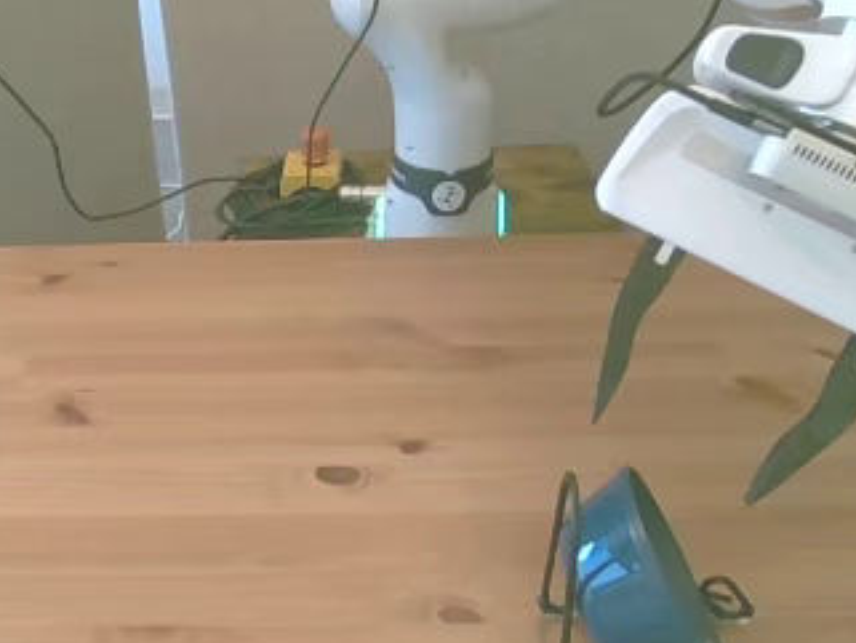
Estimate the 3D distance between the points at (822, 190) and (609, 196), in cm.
9.7
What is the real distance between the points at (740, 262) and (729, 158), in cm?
5.1
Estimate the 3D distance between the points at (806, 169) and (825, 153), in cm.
1.4
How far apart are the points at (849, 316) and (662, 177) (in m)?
0.108
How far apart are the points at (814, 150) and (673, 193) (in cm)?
6.4
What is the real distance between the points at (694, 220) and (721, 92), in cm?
6.2
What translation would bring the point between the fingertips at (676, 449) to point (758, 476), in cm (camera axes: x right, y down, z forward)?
3.6, 1.2, -1.4
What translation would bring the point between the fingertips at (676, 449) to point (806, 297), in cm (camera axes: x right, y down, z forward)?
4.8, -7.8, -3.9
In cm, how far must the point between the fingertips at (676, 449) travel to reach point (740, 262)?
10.2
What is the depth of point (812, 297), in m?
0.497
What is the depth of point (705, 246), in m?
0.510
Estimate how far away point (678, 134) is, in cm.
50.9
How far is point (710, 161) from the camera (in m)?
0.508
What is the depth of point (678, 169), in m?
0.510
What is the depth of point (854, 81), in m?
0.465
